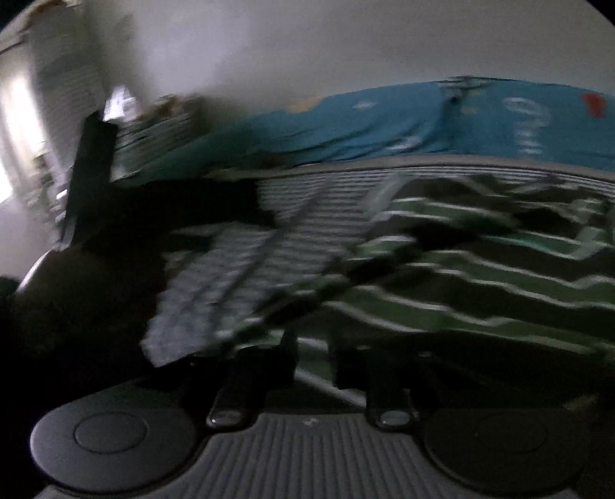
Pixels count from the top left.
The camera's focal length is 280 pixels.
Can you tell how far point (x=371, y=205) is from the camera?
Answer:
Approximately 43.8 centimetres.
Depth of point (x=236, y=238) from the viewer?
Answer:
Approximately 49.0 centimetres.
Any idea how far point (x=371, y=205) is from point (x=228, y=248)?
Answer:
Approximately 24.0 centimetres.
Say whether point (x=432, y=96) is located less than 70 centimetres from the camera that shot this. Reply YES or NO.
Answer:
YES.
From where this photo was taken, how far away is point (x=458, y=50)?
Answer:
Approximately 42.5 centimetres.
What distance is point (x=228, y=248) from the camera at?
Answer:
Approximately 46.6 centimetres.
depth from camera for point (x=314, y=315)
Answer:
Approximately 26.7 centimetres.
